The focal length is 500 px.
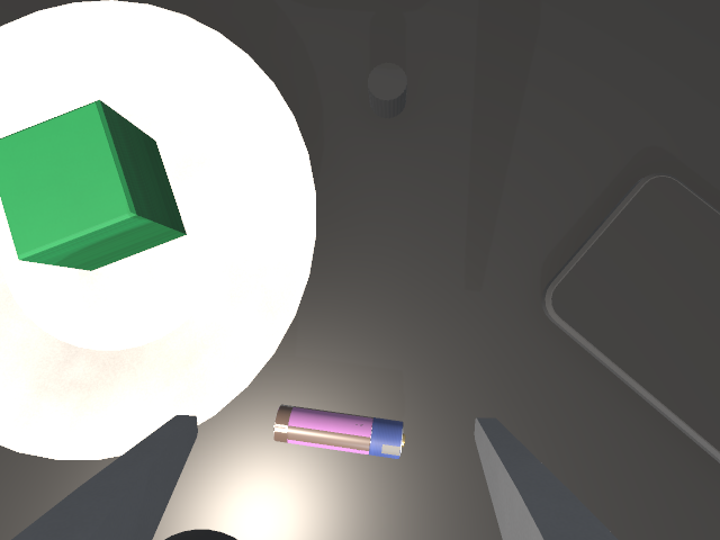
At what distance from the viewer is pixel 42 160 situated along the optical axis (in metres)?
0.174

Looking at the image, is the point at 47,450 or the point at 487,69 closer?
the point at 47,450

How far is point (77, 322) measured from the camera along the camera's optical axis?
0.213m

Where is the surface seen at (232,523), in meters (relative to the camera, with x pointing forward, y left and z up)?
(0.205, 0.053, -0.105)

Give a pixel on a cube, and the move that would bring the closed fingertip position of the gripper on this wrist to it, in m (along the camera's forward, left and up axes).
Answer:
(86, 190), offset (-0.002, 0.086, 0.081)

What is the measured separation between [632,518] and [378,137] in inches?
7.27

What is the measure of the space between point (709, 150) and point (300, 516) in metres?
0.226

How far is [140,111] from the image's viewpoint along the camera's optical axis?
0.220 m

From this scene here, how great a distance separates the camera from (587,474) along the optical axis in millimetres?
198

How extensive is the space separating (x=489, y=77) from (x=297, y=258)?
0.115 m

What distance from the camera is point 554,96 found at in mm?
213

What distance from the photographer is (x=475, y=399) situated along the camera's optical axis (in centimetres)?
20.3

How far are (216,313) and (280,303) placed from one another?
3.3 cm

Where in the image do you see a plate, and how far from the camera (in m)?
(173, 295), 0.212 m

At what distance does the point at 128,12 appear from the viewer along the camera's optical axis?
20.5cm

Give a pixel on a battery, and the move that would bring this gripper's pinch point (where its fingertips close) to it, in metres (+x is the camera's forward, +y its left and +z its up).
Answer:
(339, 431), offset (0.018, 0.000, -0.008)

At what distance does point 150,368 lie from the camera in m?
0.205

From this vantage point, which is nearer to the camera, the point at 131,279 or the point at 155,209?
the point at 155,209

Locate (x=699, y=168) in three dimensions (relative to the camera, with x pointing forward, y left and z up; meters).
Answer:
(0.206, -0.140, 0.042)

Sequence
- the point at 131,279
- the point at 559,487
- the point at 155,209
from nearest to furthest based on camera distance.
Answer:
the point at 559,487, the point at 155,209, the point at 131,279
